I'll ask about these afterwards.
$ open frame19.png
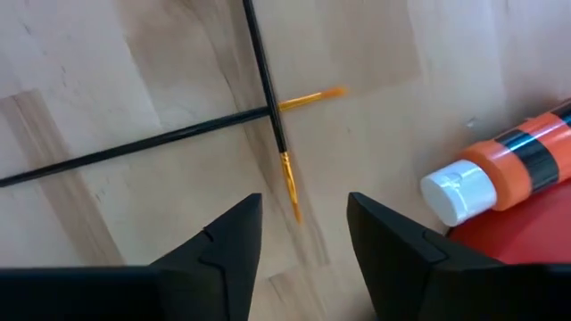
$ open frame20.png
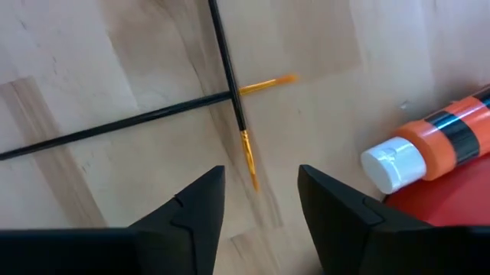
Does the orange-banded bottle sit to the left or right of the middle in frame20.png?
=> Right.
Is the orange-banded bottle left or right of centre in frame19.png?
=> Right.
